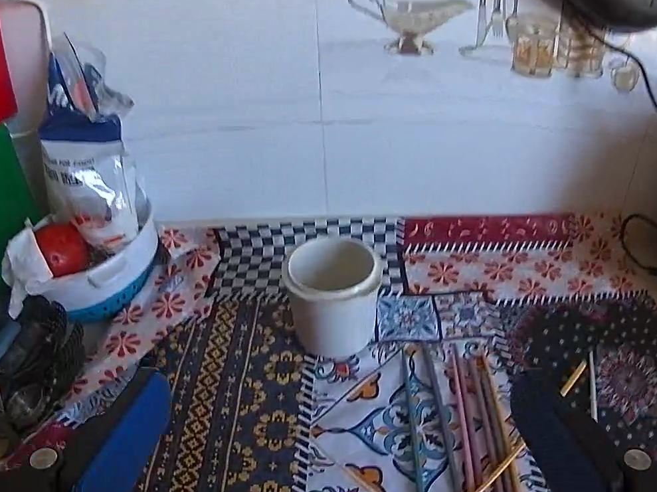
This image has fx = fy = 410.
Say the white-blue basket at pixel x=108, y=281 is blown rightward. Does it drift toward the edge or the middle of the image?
the middle

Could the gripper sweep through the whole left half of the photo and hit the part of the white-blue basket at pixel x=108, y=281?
yes

